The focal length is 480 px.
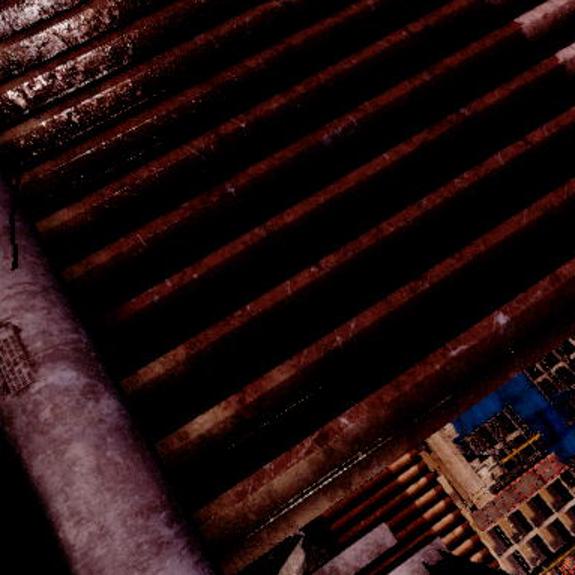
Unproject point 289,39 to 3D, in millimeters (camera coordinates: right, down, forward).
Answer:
(1, -2209, 4483)

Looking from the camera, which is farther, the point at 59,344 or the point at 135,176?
the point at 135,176

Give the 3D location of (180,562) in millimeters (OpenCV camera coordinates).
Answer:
(-517, 1333, 2215)

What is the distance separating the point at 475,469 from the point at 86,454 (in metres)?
22.1

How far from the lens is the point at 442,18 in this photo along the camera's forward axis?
460cm

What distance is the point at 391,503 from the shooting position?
17.5m

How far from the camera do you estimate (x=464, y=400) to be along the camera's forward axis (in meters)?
3.44

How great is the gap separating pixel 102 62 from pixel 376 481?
1708 centimetres

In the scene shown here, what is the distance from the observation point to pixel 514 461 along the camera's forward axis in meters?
75.0

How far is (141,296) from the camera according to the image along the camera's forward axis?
136 inches

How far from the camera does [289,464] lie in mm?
2997

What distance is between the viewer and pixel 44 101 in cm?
437

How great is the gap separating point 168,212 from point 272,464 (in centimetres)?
205

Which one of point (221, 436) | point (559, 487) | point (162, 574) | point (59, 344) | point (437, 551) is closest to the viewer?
point (162, 574)

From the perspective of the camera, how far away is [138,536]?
2197 mm

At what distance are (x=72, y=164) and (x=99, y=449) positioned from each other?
2.58 metres

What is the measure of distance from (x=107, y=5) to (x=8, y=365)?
12.5 ft

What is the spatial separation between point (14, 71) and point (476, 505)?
22.2 meters

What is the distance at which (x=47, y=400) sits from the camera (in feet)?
7.97

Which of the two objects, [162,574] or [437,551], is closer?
[162,574]

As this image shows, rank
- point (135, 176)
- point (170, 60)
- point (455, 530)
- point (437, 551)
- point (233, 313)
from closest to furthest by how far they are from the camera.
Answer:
point (233, 313) < point (135, 176) < point (170, 60) < point (437, 551) < point (455, 530)

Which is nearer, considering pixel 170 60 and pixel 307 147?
pixel 307 147

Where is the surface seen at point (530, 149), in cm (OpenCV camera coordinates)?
(192, -108, 402)
